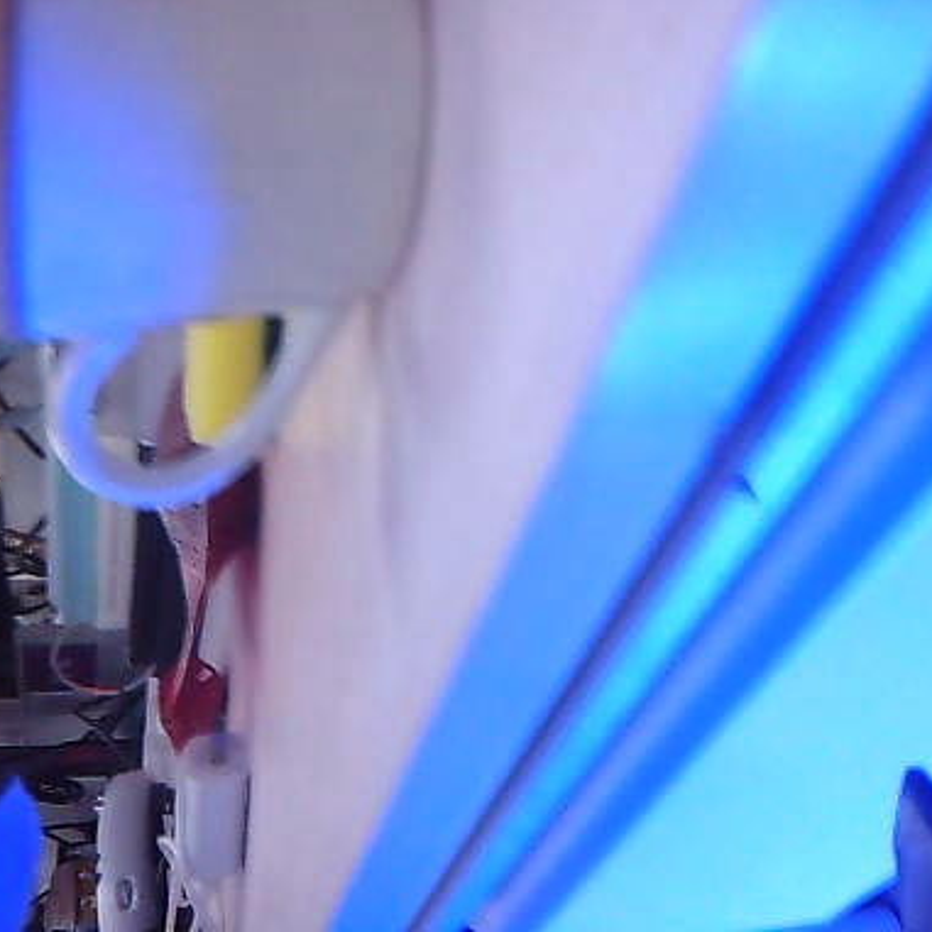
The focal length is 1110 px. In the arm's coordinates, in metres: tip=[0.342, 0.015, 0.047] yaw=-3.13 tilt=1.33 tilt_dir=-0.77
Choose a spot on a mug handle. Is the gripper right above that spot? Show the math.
Mug handle: at (223, 373)
Where the gripper would land: (755, 762)
Error right in the image ~ -0.349 m
Error up in the image ~ 0.090 m
Image right, in the arm's axes = (cos(yaw), sin(yaw)) = (cos(-3.13), sin(-3.13)) = (-1.000, -0.012)
Image up, in the arm's axes = (-sin(yaw), cos(yaw)) = (0.012, -1.000)
Move = error right * image right + error up * image up = -0.349 * (-1.000, -0.012) + 0.090 * (0.012, -1.000) = (0.350, -0.086) m
New position = tip + move = (0.342, 0.015) + (0.350, -0.086) = (0.692, -0.071) m
Distance to move = sqrt(0.350**2 + (-0.086)**2) = 0.360 m
Lined up (within 0.02 m)? 0.360 >= 0.02, so no
